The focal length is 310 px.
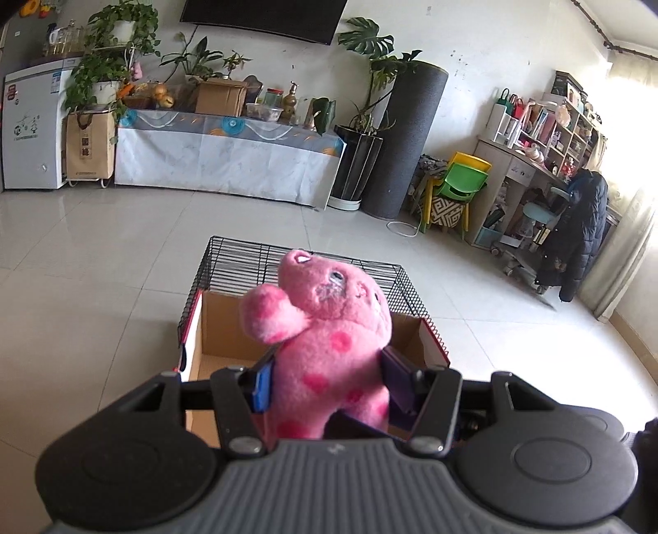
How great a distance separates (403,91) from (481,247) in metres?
1.175

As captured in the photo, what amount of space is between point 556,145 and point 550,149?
0.339 feet

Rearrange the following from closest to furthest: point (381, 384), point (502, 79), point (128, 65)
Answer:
point (381, 384) < point (128, 65) < point (502, 79)

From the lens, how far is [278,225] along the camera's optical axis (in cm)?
136.3

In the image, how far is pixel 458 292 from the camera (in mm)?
1338

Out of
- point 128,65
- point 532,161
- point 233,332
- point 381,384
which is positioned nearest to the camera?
point 381,384

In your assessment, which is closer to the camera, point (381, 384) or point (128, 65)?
point (381, 384)

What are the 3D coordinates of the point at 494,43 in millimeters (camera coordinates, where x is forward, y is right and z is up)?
(1430, 1120, 1692)

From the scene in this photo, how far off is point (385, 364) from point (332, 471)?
0.246 feet

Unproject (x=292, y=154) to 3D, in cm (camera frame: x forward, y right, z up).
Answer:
(143.5, -21.5, 65.0)

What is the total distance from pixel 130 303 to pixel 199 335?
0.563 meters

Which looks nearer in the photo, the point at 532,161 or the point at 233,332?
the point at 233,332

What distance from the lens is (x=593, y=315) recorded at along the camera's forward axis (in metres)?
1.762

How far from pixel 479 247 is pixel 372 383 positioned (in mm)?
2105

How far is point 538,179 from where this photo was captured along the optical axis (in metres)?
2.196

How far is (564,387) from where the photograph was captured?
3.201 ft

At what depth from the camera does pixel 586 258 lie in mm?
1340

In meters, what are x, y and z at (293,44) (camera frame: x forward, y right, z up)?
(1.335, -0.235, 1.355)

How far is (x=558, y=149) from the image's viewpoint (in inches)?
71.72

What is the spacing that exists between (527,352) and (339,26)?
1946mm

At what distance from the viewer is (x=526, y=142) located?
1.788 m

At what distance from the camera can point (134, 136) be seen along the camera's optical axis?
45.70 inches

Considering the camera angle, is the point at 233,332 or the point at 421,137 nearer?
the point at 233,332
